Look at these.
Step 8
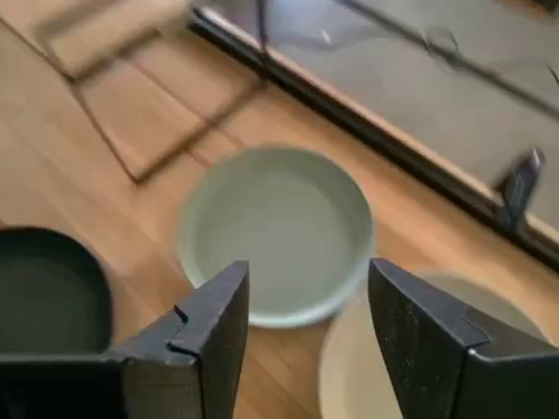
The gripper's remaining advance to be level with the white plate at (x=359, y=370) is 153 mm.
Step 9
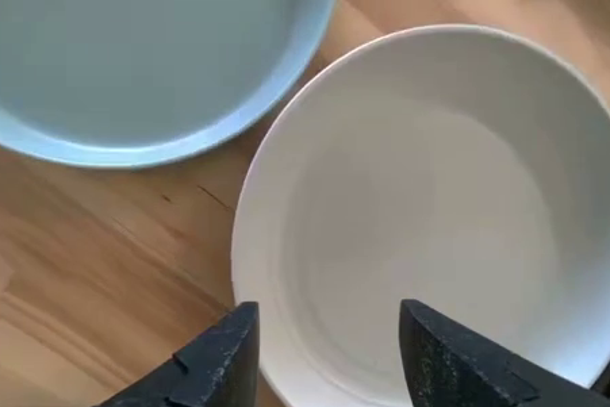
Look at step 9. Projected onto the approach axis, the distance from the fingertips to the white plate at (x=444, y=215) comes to 117 mm.
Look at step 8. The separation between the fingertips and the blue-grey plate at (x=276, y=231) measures 265 mm.
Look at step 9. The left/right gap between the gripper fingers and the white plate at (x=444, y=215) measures 67 mm to the right.
